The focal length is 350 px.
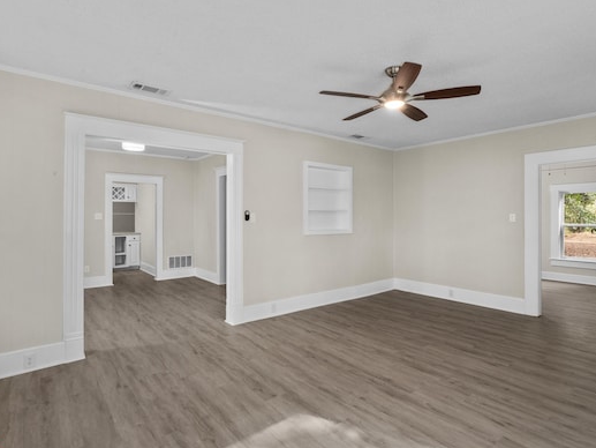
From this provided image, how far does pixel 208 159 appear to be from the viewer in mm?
7222

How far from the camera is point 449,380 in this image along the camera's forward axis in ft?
9.77

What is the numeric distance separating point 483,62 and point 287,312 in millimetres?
3705

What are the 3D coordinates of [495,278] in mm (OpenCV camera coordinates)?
(2942, 813, 5249)

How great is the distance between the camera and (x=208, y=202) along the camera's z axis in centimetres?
723

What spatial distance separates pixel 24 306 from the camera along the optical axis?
3067 mm

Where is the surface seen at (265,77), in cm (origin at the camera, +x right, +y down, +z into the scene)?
(-30, -135, 321)

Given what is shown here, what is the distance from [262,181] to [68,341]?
2.73 metres

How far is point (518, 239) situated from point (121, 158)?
23.1 ft

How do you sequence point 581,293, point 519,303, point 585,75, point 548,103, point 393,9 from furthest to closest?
1. point 581,293
2. point 519,303
3. point 548,103
4. point 585,75
5. point 393,9

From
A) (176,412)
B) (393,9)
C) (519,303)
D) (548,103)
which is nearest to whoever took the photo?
(393,9)

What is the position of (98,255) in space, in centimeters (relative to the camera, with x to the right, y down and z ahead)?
(-375, 59, 665)

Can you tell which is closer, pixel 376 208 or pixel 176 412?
pixel 176 412

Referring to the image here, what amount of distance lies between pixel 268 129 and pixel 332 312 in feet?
8.87

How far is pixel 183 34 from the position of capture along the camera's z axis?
244cm

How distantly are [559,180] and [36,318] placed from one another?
9.15 m

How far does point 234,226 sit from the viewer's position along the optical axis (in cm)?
446

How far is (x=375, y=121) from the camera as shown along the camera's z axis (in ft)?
15.3

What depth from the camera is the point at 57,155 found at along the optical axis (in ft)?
10.5

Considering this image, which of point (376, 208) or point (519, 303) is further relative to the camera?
point (376, 208)

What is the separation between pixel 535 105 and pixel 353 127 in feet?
7.15

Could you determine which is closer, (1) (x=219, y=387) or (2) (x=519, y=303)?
(1) (x=219, y=387)

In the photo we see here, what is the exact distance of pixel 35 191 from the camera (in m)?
3.11
